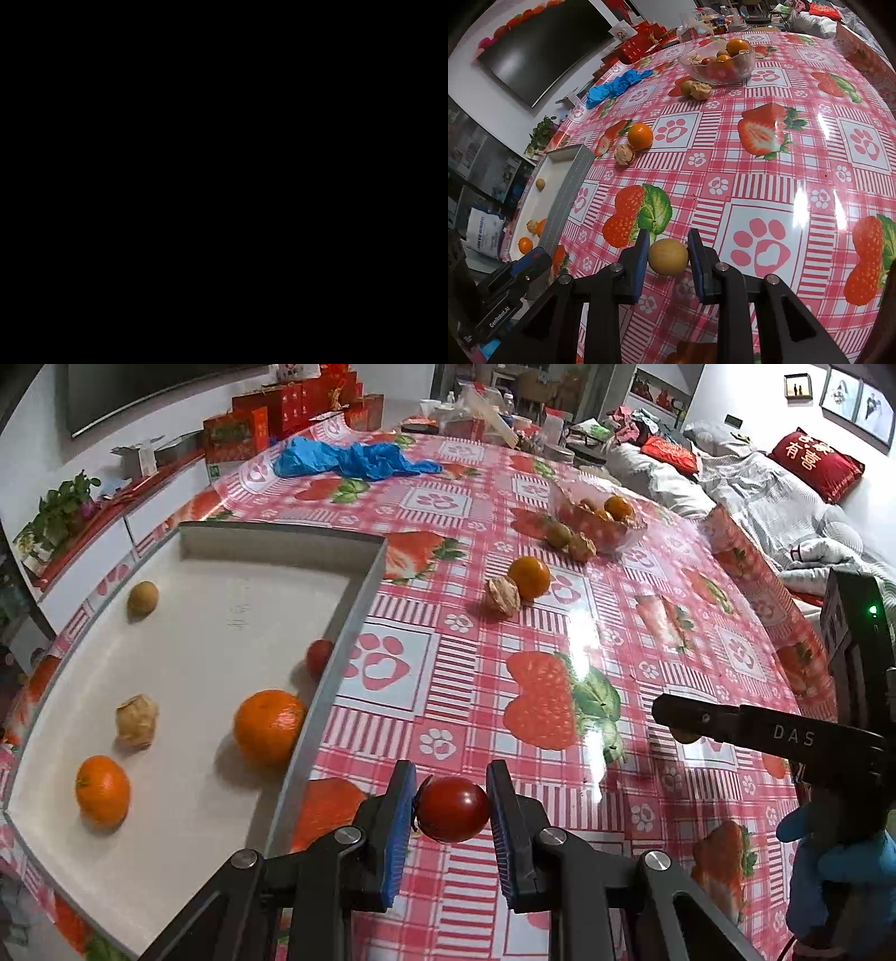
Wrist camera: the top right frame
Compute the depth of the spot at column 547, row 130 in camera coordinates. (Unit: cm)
135.6 centimeters
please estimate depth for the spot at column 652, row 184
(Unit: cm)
19.0 centimeters
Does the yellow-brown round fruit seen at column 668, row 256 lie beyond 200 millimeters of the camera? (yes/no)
no
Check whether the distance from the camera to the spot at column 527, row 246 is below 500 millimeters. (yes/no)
yes
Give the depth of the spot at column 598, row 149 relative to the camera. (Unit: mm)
294 millimeters
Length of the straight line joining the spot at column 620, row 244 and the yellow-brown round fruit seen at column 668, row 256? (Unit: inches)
3.8 inches
